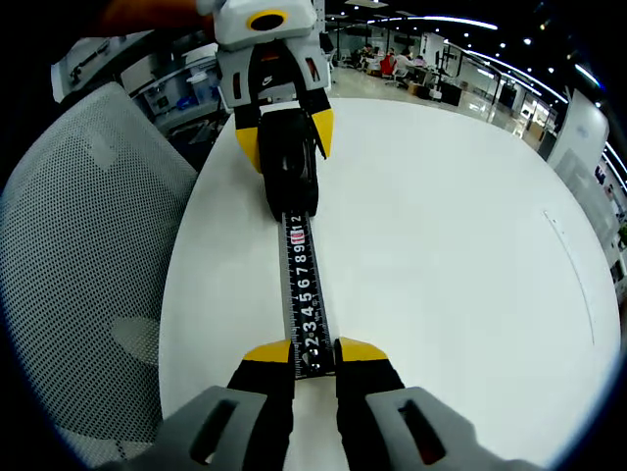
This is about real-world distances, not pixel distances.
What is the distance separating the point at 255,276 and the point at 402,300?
0.372 ft

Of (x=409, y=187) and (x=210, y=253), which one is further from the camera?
(x=409, y=187)

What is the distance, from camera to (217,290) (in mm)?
148

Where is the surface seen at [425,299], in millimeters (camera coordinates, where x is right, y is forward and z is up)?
(84, 139, -44)

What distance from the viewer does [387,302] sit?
0.14 metres

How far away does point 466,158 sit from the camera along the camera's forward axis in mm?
273

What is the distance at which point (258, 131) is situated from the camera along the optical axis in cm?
15.2

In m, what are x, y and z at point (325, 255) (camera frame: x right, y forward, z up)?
(0.007, 0.165, -0.010)

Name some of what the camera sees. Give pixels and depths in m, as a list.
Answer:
- black tape measure case (290, 182): 0.157 m

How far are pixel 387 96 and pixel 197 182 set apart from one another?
404.0 centimetres

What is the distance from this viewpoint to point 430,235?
0.573 feet

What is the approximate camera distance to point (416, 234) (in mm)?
176

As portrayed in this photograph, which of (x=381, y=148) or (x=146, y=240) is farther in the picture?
(x=381, y=148)

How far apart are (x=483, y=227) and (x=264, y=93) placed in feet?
3.12

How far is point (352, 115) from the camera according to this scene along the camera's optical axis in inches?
13.85

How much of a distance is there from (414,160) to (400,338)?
236 millimetres

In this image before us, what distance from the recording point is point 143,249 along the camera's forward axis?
0.16 meters

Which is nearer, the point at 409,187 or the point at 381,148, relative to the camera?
the point at 409,187
